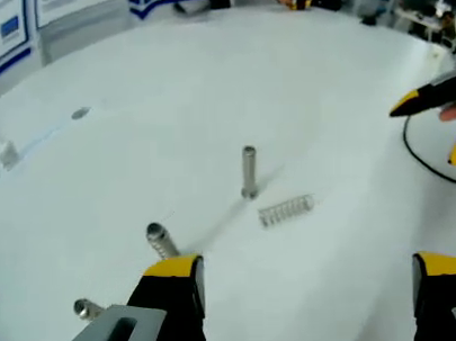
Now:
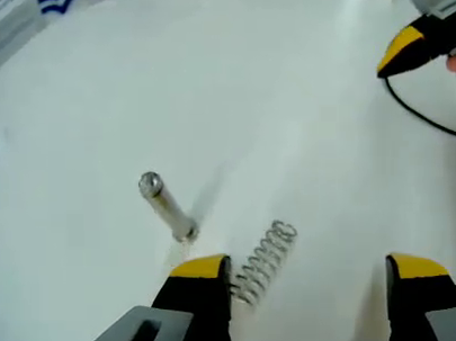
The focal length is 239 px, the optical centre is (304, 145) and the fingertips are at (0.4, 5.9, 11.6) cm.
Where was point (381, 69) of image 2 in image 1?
[389, 114]
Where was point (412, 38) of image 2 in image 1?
[411, 96]
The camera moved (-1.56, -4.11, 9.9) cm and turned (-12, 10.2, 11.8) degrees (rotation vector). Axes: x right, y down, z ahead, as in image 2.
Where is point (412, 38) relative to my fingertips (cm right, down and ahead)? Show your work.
In image 1: (411, 96)
Lens distortion: large, but it mostly cancels out here
Corrected for the turn = (411, 96) rotated by (12, -10.2, -11.8) degrees = (352, 28)
Parallax in x = 352 - 412 = -60 px
Pixels from centre = 352 - 304 = 48 px
Depth = (focal length · move right - pixels from centre · move ahead) / parallax = (239 · (-1.56) - 48 · 9.9) / (-60) = (-372.84 - 475.2) / (-60) = -848.04 / (-60) = 14.1 cm
Right of the camera ≈ 7.4 cm
Down from the camera ≈ -7.4 cm
From the fingertips = (right, down, depth) - fingertips = (7.4, -7.4, 14.1) - (0.4, 5.9, 11.6) = (7.0, -13.3, 2.5) cm
Between the fingers? no
